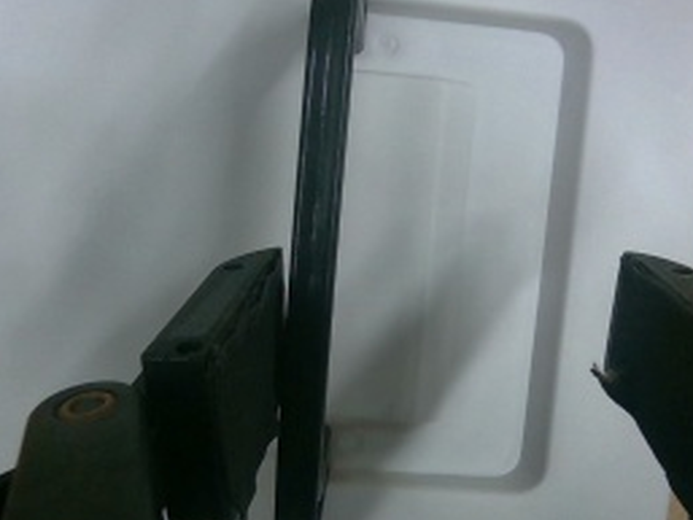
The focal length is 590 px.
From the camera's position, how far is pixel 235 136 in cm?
14.4

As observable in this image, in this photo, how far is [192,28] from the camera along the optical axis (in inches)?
5.63

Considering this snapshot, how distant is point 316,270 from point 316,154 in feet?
0.056

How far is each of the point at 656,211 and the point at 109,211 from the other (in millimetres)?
134

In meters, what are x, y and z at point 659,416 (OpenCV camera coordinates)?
(0.046, 0.023, 0.082)

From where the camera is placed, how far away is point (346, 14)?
0.281ft

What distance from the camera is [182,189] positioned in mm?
144

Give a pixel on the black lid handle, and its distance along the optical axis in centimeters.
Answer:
(316, 246), 8.8 centimeters

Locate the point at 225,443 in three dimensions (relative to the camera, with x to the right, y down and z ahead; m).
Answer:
(-0.015, 0.022, 0.071)

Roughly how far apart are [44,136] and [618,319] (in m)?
0.133

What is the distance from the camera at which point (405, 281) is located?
0.145 metres

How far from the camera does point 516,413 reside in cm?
14.5

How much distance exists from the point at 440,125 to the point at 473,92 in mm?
11

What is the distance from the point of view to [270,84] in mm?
143

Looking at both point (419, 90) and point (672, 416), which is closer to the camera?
point (672, 416)

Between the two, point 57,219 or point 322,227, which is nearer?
point 322,227

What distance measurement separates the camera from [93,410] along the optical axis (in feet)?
0.228
